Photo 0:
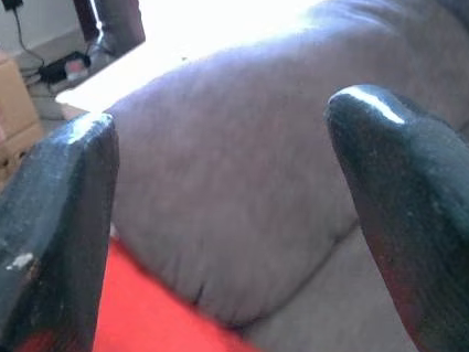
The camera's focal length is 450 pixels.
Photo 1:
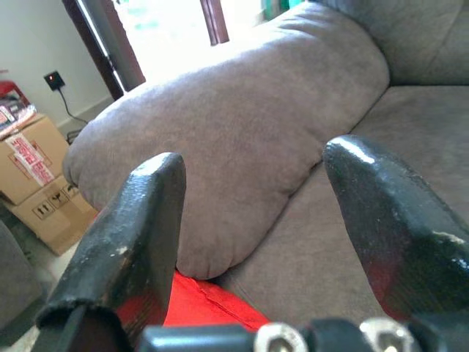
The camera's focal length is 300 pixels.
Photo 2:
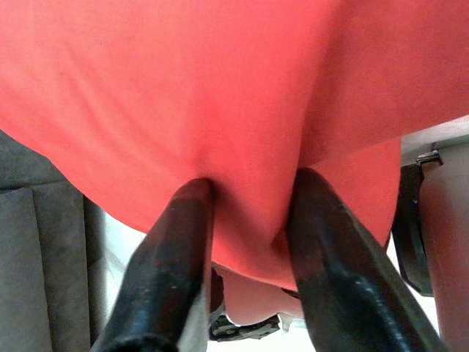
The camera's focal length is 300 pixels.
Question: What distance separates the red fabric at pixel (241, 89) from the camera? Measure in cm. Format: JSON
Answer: {"result_cm": 6.8}

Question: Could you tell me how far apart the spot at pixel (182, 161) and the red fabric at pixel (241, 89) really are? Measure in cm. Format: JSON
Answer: {"result_cm": 3.8}

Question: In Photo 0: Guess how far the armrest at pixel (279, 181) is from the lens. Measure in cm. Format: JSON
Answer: {"result_cm": 44.0}

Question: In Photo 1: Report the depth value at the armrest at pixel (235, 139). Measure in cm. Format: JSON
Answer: {"result_cm": 35.2}

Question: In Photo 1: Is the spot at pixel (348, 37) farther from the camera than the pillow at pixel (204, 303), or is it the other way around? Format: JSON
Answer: {"result": "spot at pixel (348, 37)"}

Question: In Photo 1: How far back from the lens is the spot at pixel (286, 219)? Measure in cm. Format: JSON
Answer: {"result_cm": 37.0}

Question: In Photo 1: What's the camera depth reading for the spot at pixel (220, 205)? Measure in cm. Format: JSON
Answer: {"result_cm": 32.0}

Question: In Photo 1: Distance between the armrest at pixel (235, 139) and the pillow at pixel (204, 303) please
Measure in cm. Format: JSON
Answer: {"result_cm": 18.2}

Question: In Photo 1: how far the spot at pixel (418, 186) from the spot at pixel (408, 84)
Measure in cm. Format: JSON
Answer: {"result_cm": 59.3}

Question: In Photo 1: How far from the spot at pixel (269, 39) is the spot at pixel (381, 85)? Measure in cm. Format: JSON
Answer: {"result_cm": 22.9}

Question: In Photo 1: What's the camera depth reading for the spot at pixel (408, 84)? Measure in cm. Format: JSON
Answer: {"result_cm": 55.2}

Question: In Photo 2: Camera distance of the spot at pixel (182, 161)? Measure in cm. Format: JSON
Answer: {"result_cm": 9.7}

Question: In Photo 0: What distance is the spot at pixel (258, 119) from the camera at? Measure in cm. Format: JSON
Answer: {"result_cm": 46.0}

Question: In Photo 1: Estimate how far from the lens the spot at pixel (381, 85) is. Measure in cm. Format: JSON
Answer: {"result_cm": 54.2}

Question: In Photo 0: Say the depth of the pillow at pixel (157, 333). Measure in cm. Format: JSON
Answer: {"result_cm": 40.7}

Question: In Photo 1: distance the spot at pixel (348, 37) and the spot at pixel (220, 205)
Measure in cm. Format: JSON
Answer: {"result_cm": 42.3}

